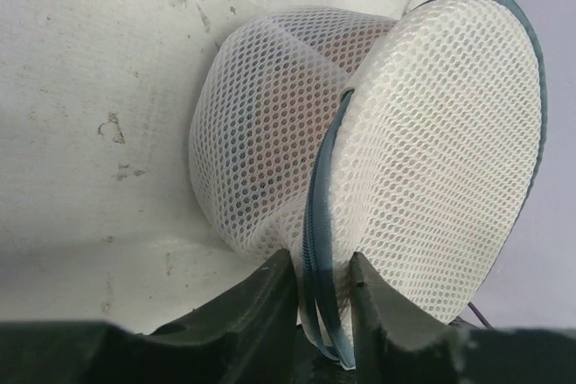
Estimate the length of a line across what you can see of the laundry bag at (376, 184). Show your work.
Real size ~ 19.4 cm
Opposite edges: (195, 194), (533, 176)
Apparent size = sqrt((533 - 195)**2 + (194 - 176)**2) = 338 px
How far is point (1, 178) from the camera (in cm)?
14.0
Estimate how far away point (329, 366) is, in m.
0.17
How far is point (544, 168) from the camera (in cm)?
67.5
